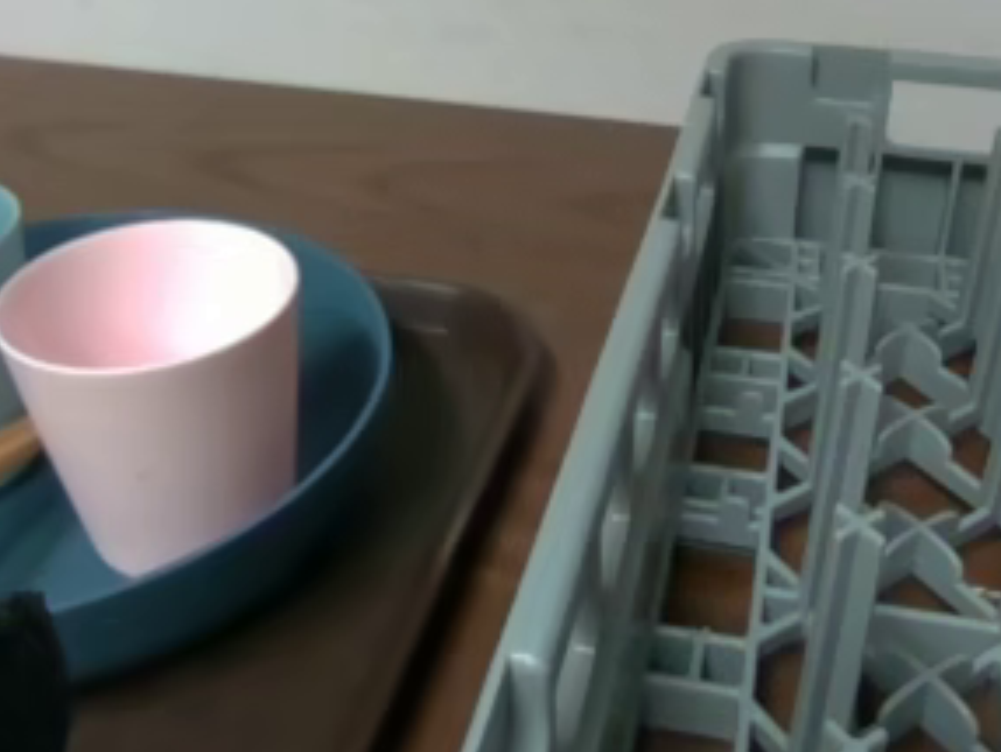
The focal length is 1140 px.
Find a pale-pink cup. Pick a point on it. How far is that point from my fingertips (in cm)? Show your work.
Where the fingertips would meet: at (599, 688), depth ≈ 9.5 cm
Pale-pink cup: at (148, 313), depth ≈ 32.4 cm
Forward = object depth - fingertip depth = 32.4 - 9.5 = 22.9 cm
Right of the fingertips ≈ -12.9 cm
Down from the fingertips ≈ -2.3 cm
Distance = √(forward² + right² + down²) = √(22.9² + (-12.9)² + (-2.3)²) = 26.4 cm
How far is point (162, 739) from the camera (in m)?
0.283
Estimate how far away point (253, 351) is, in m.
0.282
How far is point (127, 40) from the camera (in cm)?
67.9
